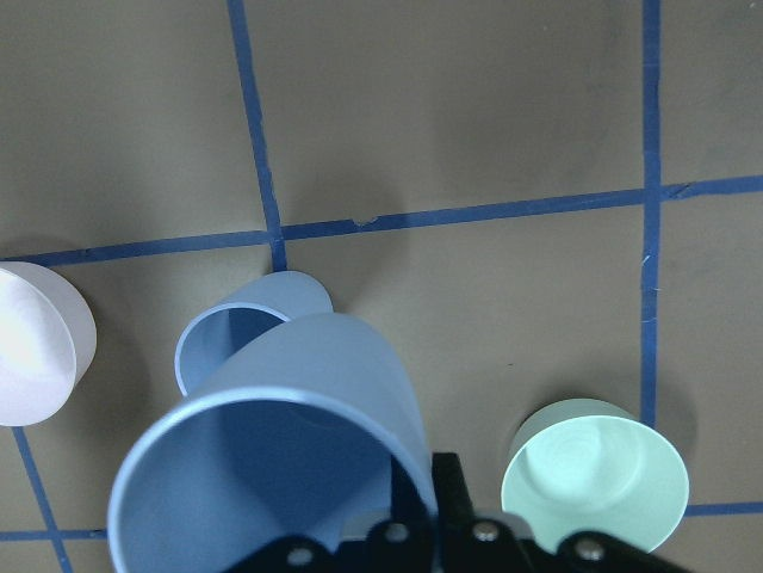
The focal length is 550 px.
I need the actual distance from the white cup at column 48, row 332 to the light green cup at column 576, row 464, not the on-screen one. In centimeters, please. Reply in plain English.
40.0 cm or so.
